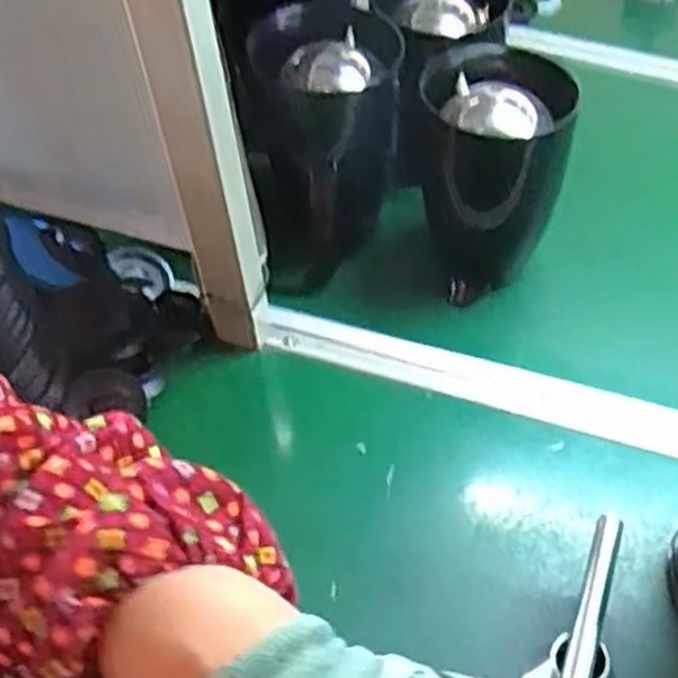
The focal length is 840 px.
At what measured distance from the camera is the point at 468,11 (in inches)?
32.04

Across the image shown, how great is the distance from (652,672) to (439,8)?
60.6 cm

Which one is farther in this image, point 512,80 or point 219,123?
point 512,80

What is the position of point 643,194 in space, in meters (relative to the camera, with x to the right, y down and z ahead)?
(0.422, -0.199, 1.132)

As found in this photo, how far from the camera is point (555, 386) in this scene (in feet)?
2.369

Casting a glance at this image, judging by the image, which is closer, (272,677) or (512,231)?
(272,677)

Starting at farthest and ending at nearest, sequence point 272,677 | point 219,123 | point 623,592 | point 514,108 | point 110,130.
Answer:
point 110,130, point 514,108, point 219,123, point 623,592, point 272,677

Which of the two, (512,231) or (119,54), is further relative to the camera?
(512,231)

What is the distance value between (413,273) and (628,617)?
0.389 metres

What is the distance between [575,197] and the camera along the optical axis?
115.7 centimetres

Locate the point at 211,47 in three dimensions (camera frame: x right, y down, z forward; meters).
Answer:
(-0.079, -0.187, 0.583)

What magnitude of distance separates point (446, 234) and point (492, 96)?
0.428ft

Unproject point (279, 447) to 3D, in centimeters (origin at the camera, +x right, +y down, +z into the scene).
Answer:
(-4.5, 9.0, 68.9)

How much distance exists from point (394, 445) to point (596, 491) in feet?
0.550

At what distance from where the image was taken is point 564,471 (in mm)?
654

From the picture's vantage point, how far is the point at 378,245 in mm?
836

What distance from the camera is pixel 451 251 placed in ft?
2.588

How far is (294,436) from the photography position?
0.693m

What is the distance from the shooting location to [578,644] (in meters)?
0.503

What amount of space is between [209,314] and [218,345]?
0.032 metres

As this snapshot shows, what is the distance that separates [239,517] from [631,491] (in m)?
0.420

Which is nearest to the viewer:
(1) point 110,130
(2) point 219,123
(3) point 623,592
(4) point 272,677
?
(4) point 272,677

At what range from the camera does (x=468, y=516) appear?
25.21 inches
